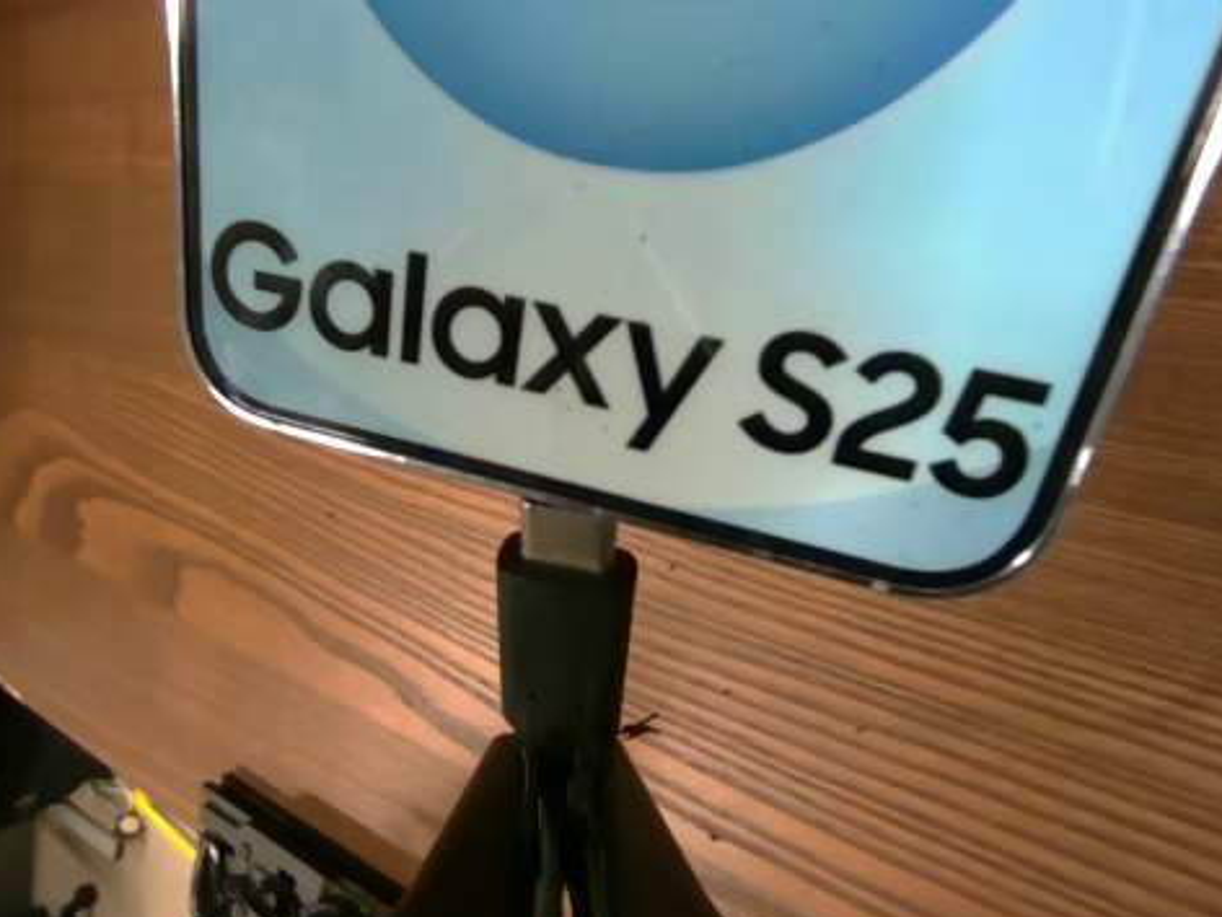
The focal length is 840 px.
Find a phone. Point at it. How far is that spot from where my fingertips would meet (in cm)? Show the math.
Where the fingertips would meet: pixel (556, 773), depth ≈ 9.5 cm
Phone: pixel (702, 262), depth ≈ 5.7 cm
Ahead = object depth - fingertip depth = 5.7 - 9.5 = -3.8 cm
Right of the fingertips ≈ 1.0 cm
Down from the fingertips ≈ -4.9 cm
Total distance = √(ahead² + right² + down²) = √((-3.8)² + 1.0² + (-4.9)²) = 6.3 cm
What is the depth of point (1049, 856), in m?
0.27
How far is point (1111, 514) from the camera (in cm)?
25.4
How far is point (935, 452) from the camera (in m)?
0.06
